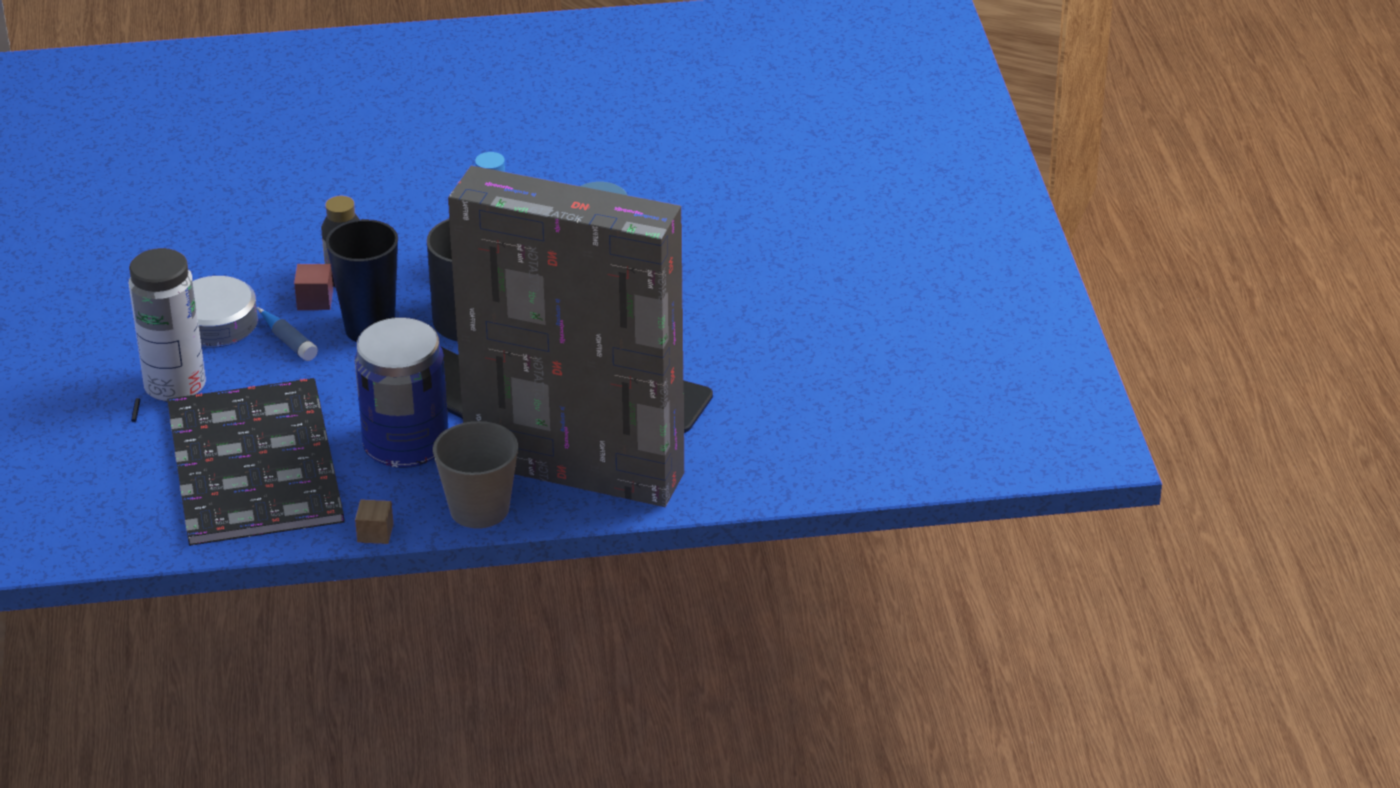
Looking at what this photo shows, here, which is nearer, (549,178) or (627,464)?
(627,464)

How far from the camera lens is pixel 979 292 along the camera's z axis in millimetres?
3222

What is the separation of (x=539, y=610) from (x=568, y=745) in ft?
0.784

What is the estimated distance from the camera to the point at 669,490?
9.681 ft

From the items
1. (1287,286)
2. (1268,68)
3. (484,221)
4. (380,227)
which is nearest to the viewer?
(484,221)

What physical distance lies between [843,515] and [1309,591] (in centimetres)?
105.8

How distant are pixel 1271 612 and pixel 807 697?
591mm

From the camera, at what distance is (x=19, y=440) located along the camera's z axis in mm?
3038

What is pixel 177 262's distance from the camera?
301.1cm

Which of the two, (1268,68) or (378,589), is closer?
(378,589)

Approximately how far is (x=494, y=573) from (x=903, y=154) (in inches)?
31.48

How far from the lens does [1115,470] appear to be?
299.1cm

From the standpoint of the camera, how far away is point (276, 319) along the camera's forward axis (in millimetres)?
3165

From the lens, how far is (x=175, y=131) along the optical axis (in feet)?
11.395

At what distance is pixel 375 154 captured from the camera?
11.266ft

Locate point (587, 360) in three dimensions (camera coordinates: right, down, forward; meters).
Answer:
(-0.105, -0.031, 2.871)

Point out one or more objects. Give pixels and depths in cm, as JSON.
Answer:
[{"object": "block", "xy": [313, 287], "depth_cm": 318.7}, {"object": "box", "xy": [572, 329], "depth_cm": 285.4}]

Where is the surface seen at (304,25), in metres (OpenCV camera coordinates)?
(-0.626, -0.583, 4.865)
